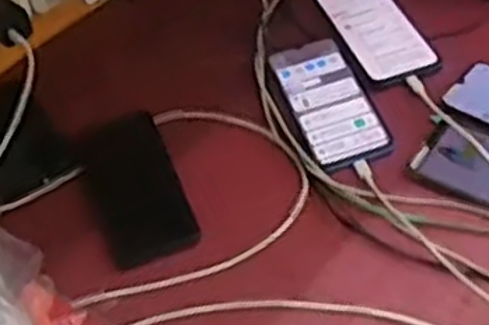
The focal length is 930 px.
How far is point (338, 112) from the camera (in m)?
0.886
